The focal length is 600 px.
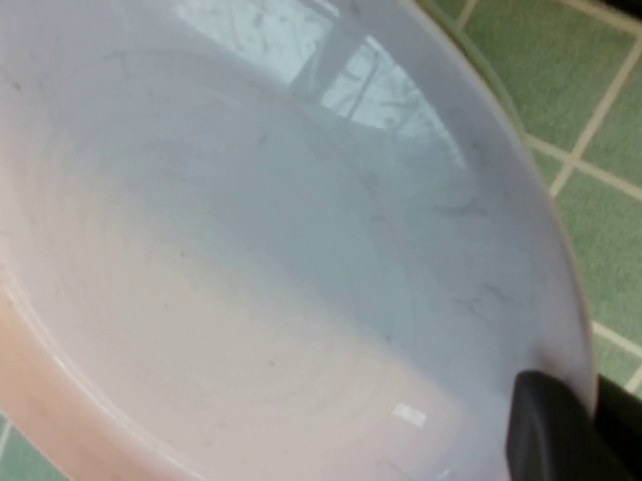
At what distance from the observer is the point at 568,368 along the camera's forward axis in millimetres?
116

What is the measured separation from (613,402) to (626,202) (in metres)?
0.125

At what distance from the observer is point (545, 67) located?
206 mm

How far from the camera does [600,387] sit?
10.4 centimetres

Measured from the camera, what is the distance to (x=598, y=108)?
0.203 m

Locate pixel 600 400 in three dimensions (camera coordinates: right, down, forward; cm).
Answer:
(4.7, 2.5, 10.0)

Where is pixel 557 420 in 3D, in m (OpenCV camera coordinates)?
(0.037, 0.026, 0.093)

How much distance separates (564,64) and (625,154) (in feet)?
0.119

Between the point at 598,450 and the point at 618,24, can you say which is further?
the point at 618,24

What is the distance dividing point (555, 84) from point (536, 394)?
0.138 metres

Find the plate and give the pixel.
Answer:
[252, 252]

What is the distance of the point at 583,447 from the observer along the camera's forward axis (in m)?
0.085

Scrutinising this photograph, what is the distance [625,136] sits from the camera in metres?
0.201

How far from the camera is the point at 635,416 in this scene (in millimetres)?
94

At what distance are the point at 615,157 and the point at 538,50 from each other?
0.145 ft

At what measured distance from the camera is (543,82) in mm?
207
